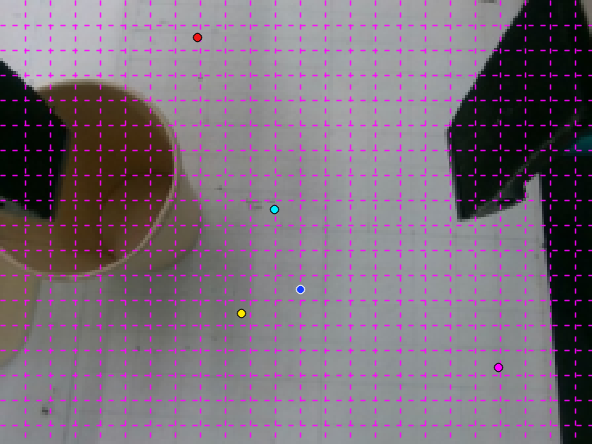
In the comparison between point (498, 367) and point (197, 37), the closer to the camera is point (498, 367).
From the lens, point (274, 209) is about 22 cm away.
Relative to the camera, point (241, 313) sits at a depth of 21 cm.
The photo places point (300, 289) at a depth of 21 cm.
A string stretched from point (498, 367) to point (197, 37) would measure 25 cm.
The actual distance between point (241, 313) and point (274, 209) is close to 6 cm.
